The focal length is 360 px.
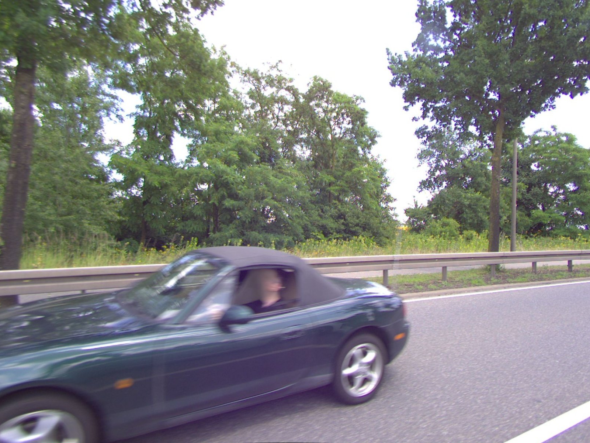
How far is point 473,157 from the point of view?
99.6 feet

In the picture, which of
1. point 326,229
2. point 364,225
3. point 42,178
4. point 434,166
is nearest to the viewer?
point 42,178

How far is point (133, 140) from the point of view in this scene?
57.4ft

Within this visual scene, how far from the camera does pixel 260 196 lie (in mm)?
18482

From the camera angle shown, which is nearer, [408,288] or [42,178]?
[408,288]

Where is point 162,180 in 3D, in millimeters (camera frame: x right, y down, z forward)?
(-6054, -1801, 16443)

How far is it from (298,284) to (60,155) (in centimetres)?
995

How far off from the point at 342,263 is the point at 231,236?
12.8m

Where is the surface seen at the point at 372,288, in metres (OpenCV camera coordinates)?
(0.75, 0.63, 3.52)

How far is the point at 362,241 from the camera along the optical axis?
62.0 ft

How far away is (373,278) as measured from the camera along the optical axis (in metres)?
3.53

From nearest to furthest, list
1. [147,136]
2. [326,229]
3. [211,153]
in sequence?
[211,153] → [147,136] → [326,229]

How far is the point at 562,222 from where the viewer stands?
31931 mm

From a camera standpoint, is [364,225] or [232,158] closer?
[232,158]

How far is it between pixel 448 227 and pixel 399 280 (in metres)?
22.8

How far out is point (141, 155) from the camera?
18433mm

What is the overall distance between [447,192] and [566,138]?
1550 cm

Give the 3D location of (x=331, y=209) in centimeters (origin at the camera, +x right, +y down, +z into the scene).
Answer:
(230, -76, 2309)

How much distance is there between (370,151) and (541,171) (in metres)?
16.7

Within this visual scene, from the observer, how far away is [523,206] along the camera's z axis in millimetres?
34302

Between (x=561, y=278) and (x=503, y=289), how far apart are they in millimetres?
3204

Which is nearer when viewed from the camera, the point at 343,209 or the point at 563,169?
the point at 343,209

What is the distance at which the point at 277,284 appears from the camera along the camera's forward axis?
415 centimetres
